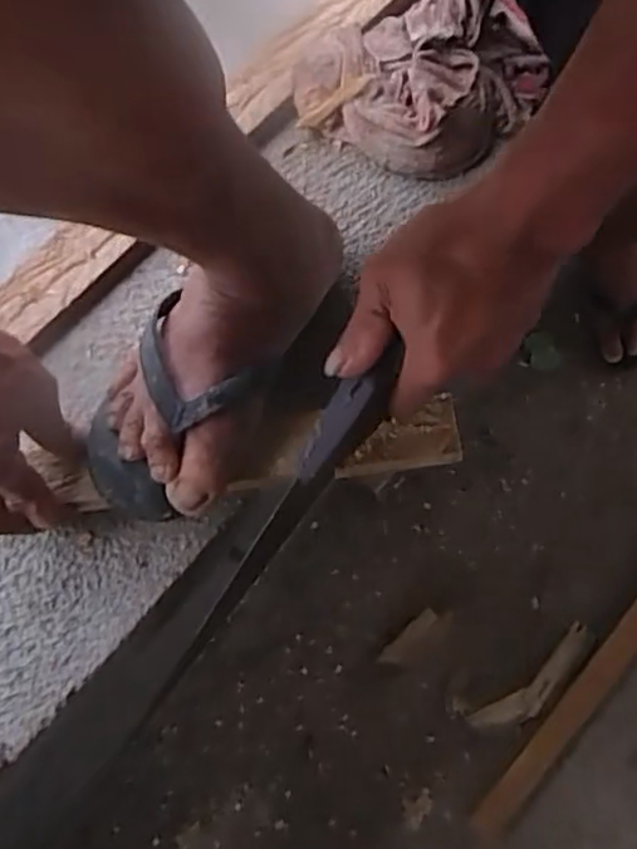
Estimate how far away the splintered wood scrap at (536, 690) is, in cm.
86.7
